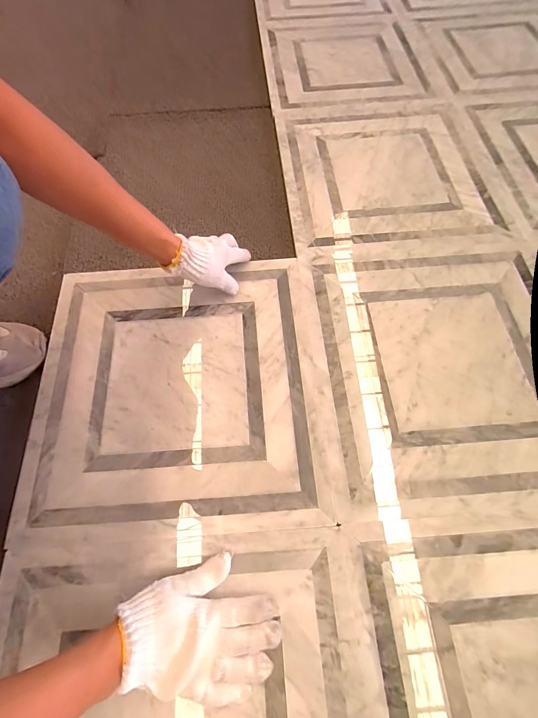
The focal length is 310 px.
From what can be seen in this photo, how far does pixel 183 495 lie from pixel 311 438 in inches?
7.10

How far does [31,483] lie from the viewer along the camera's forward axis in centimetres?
38.9

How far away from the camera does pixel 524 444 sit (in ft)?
1.40

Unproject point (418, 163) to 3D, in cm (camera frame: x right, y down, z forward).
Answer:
(30.1, -39.7, 61.7)

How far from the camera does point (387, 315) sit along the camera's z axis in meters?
0.49

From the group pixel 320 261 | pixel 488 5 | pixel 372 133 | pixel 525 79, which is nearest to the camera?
pixel 320 261

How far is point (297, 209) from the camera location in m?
0.56

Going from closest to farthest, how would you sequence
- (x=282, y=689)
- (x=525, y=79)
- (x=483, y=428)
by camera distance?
(x=282, y=689), (x=483, y=428), (x=525, y=79)

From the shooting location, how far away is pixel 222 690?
31.9 centimetres

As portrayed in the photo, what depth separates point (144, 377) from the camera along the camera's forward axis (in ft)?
1.45

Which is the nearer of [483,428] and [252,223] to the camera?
[483,428]

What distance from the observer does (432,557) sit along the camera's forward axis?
37.9cm

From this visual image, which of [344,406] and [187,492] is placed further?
[344,406]

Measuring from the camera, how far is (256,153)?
64.5cm

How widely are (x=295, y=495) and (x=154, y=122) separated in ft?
2.74

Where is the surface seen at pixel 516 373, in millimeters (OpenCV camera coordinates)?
(358, 19, 464)

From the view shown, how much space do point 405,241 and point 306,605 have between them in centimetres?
55.3

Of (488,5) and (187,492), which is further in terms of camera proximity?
(488,5)

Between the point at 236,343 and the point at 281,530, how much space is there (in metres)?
0.25

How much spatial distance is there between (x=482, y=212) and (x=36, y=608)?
2.892 feet

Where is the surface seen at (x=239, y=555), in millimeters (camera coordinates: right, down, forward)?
(-36, 231, 373)

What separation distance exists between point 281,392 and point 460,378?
0.853 ft

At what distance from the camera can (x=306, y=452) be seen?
0.41 m
